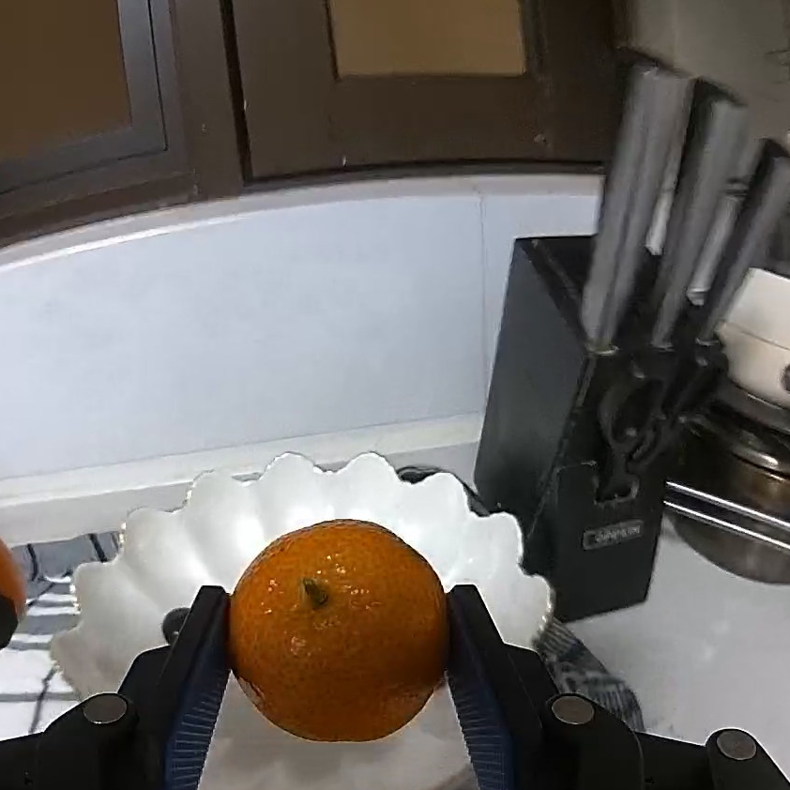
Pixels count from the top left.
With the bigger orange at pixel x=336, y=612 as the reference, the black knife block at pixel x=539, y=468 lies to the right in the picture.
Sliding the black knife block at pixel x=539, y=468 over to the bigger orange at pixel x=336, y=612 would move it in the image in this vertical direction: down.
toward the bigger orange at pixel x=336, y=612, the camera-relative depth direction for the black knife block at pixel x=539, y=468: closer
